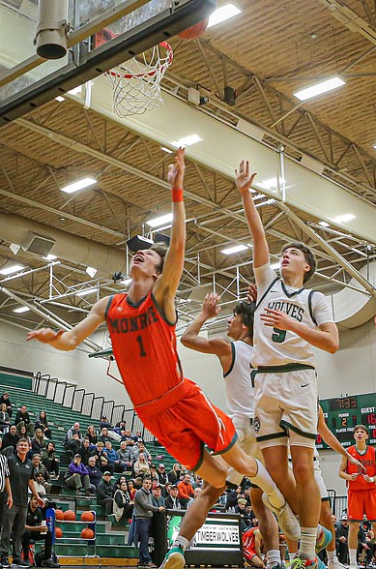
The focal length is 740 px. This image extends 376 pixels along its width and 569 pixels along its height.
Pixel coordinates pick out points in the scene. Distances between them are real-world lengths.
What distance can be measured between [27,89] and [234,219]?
56.7 feet

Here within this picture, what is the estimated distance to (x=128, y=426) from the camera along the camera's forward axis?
32767mm

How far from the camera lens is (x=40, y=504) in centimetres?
1302

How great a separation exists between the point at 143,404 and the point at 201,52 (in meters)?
11.8

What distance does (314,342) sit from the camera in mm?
4763

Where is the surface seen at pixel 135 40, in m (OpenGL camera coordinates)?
(-0.37, 1.71, -5.19)

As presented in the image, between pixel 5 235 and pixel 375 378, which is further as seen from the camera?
pixel 375 378

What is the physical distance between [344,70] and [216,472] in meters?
12.5

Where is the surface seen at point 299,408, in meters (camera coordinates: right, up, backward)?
(0.75, -0.84, -4.97)

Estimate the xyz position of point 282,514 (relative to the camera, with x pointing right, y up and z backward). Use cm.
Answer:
(66, -160, -512)

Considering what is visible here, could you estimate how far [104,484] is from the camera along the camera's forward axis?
58.8 ft

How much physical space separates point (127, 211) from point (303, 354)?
1825 centimetres

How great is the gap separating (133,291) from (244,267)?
23.4 meters

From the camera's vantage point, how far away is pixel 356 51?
15.2m

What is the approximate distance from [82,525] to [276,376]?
12.4 metres

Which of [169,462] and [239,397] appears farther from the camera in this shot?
[169,462]

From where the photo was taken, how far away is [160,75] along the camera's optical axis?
32.9ft

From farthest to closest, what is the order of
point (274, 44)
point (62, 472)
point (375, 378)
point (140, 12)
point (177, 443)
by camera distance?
point (375, 378) → point (62, 472) → point (274, 44) → point (140, 12) → point (177, 443)

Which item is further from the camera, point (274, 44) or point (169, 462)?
point (169, 462)

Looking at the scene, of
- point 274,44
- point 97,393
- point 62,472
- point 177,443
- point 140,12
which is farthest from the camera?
point 97,393

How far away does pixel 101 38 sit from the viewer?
17.9 ft

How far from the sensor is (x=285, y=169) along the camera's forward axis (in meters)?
15.0

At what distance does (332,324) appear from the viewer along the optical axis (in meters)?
5.04
